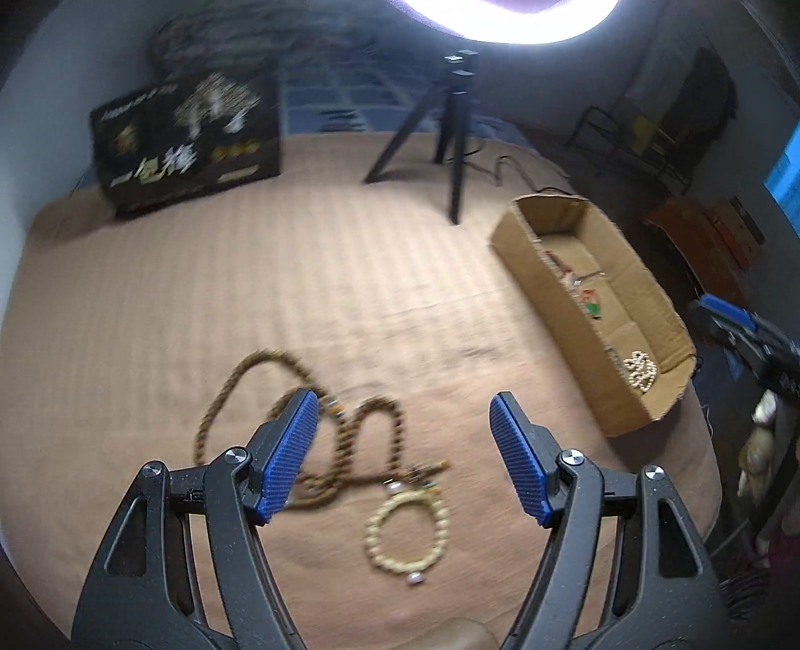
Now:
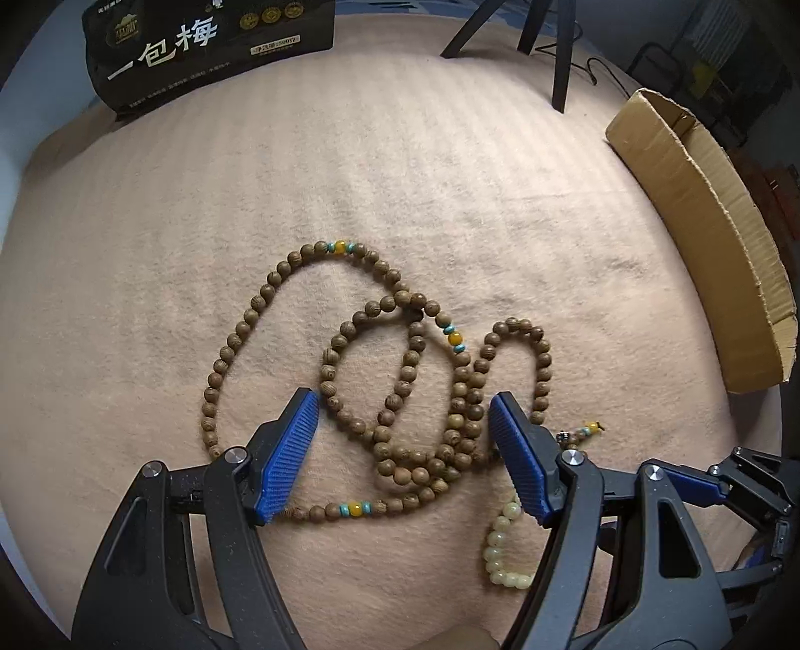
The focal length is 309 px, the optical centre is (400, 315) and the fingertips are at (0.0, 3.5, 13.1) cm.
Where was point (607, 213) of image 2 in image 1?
[469, 314]
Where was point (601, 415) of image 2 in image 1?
[448, 456]
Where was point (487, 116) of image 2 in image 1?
[386, 244]
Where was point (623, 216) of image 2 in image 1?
[487, 313]
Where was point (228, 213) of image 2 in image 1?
[208, 325]
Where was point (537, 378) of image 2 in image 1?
[394, 431]
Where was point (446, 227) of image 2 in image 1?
[342, 338]
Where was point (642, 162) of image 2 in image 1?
[515, 262]
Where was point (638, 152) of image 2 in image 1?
[511, 254]
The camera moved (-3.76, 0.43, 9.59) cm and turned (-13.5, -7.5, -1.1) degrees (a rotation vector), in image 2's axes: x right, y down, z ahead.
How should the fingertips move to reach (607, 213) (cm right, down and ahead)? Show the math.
In image 1: (469, 314)
Lens distortion: too large to triangulate
Depth by eye ≈ 16.4 cm
Right of the camera ≈ 13.8 cm
Down from the camera ≈ -6.8 cm
Offset = (right, down, depth) - fingertips = (13.8, -6.8, 16.4) - (0.0, 3.5, 13.1) = (13.8, -10.3, 3.3) cm
Would closing now pinch that exact spot? no
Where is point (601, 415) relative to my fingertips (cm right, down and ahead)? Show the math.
In image 1: (448, 456)
Lens distortion: too large to triangulate
Depth by eye ≈ 12.3 cm
Right of the camera ≈ 9.9 cm
Down from the camera ≈ 4.9 cm
Offset = (right, down, depth) - fingertips = (9.9, 4.9, 12.3) - (0.0, 3.5, 13.1) = (9.9, 1.4, -0.8) cm
Would closing now pinch that exact spot? no
